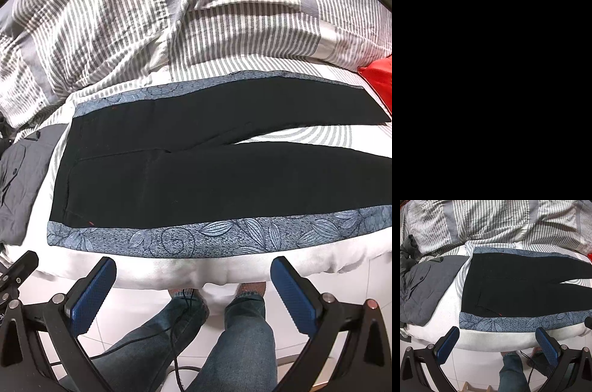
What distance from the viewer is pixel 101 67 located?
1.164ft

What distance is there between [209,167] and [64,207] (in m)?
0.291

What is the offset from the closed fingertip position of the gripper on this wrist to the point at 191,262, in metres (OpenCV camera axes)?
(-0.006, 0.048, 0.120)

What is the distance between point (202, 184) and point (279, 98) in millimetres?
245

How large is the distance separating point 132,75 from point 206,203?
1.323 feet

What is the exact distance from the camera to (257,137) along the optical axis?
307 millimetres

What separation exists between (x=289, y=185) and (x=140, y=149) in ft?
0.852

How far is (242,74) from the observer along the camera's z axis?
34.4 cm

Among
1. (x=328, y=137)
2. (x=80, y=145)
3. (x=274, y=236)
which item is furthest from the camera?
(x=80, y=145)

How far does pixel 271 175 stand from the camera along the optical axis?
0.831ft

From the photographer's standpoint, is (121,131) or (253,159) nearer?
(253,159)

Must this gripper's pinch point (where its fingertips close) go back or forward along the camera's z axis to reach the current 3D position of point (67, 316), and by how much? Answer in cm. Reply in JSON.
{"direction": "back", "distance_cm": 7.0}

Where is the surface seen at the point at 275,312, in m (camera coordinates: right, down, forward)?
(0.378, 0.548, 0.695)

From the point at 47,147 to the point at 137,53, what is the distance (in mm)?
340

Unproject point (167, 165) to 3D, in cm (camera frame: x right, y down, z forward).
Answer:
(-4.7, -5.1, 30.4)

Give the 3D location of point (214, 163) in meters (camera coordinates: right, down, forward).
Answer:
(0.029, -0.051, 0.287)

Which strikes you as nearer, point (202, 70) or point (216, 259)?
point (216, 259)

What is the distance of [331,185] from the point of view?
9.33 inches

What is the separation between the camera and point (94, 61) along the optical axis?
0.330 metres

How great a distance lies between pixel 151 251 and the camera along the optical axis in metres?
0.256

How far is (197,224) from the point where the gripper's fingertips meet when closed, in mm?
132

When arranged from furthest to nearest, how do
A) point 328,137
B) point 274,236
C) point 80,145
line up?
point 80,145
point 328,137
point 274,236

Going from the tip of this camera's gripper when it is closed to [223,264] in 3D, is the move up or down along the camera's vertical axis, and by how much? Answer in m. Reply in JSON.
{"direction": "down", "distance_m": 0.050}

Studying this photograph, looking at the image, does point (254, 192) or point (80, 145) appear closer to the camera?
point (254, 192)

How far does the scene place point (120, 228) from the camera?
27.8cm

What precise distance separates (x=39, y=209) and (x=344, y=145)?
0.716m

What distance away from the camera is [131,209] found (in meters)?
0.290
